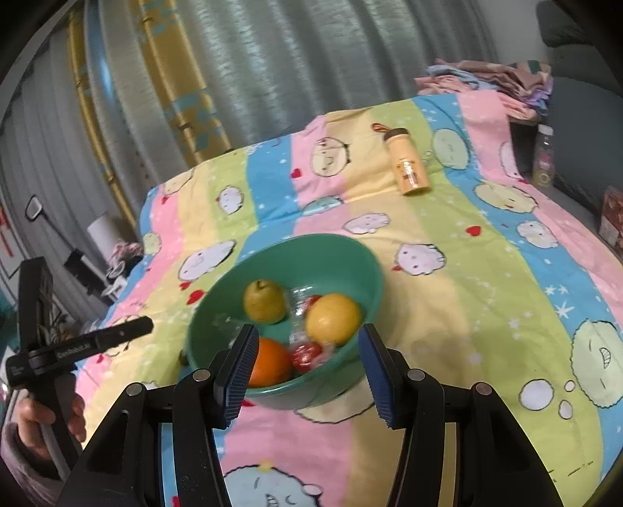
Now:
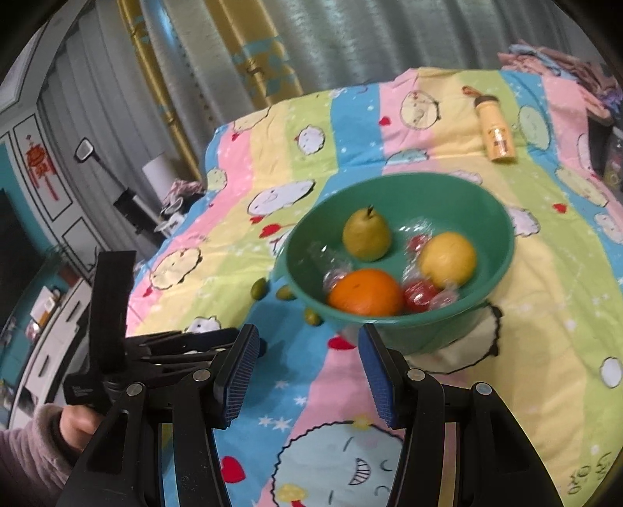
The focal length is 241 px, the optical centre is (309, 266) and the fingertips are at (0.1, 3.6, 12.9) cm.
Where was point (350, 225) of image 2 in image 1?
[246, 297]
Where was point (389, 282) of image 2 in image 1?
[276, 349]
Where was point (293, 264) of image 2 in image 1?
[197, 339]
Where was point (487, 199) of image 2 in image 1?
[367, 256]
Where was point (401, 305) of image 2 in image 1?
[288, 368]
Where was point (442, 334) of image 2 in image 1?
[327, 389]
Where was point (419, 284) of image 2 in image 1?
[302, 347]
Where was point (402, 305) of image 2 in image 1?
[289, 367]
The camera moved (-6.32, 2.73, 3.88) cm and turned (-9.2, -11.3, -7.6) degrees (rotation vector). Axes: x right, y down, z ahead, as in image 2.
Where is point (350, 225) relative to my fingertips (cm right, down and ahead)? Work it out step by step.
In image 1: (246, 297)
Lens distortion: small
Corrected for the turn = (246, 297) rotated by (9.2, 11.3, 7.6) degrees = (294, 253)
Shift in x = 294 - 350 = -56 px
Pixels from centre = 294 - 309 = -15 px
Depth = (focal length * move right - pixels from centre * move ahead) / shift = (241 * (-6.32) - (-15) * 3.88) / (-56) = (-1523.12 - (-58.2)) / (-56) = -1464.92 / (-56) = 26.2 cm
Right of the camera: about 4.5 cm
Down from the camera: about -4.6 cm
Offset = (right, down, depth) - fingertips = (4.5, -4.6, 26.2) - (0.1, 3.6, 12.9) = (4.4, -8.2, 13.3) cm
Is that point where the fingertips would close? no
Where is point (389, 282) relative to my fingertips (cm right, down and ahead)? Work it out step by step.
In image 1: (276, 349)
Lens distortion: too large to triangulate
Depth by eye: about 18.4 cm
Right of the camera: about 6.4 cm
Down from the camera: about 1.3 cm
Offset = (right, down, depth) - fingertips = (6.4, 1.3, 18.4) - (0.1, 3.6, 12.9) = (6.3, -2.3, 5.5) cm
Is that point where the fingertips would close? no
